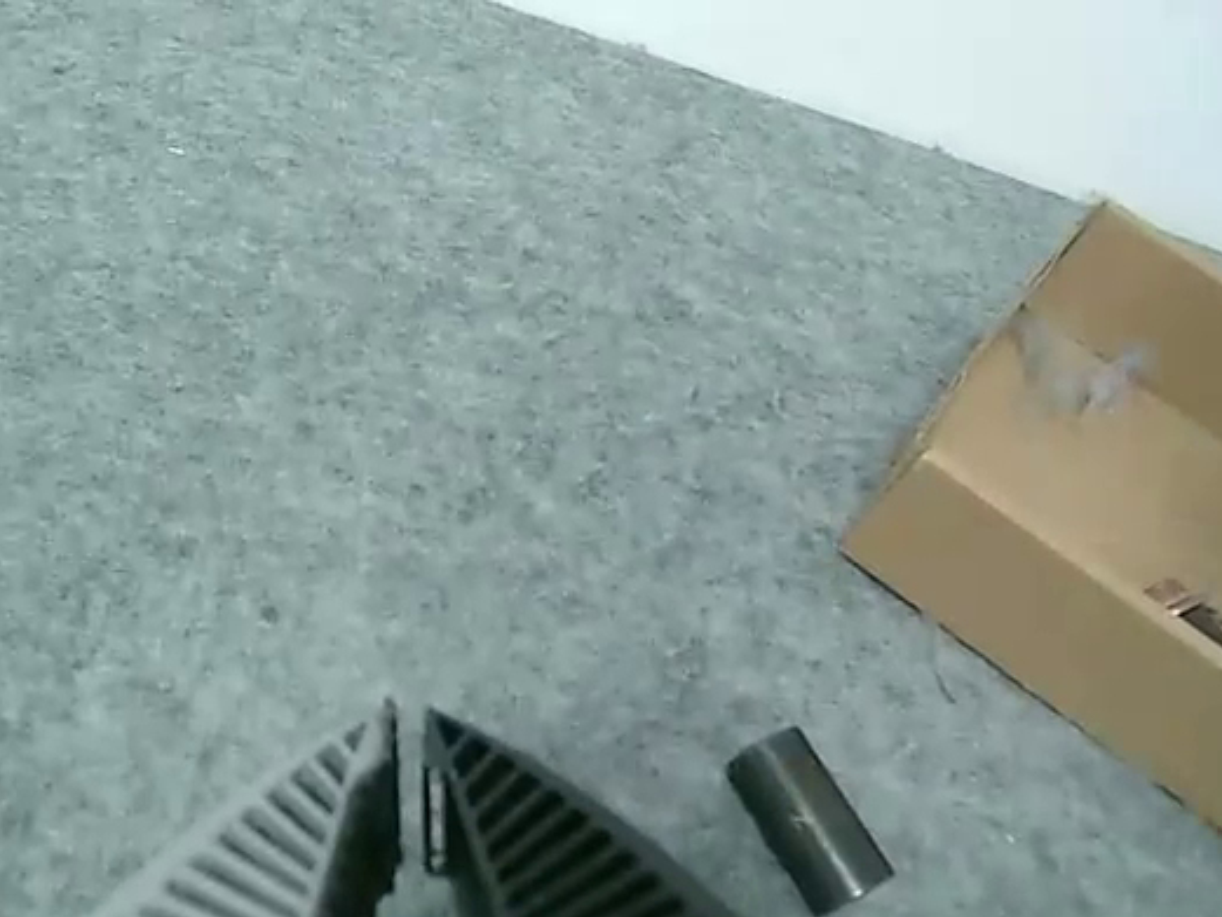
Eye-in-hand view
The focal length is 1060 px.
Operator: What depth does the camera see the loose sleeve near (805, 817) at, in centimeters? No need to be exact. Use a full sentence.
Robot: Relative to the camera, the loose sleeve near (805, 817) sits at a depth of 20 centimeters.
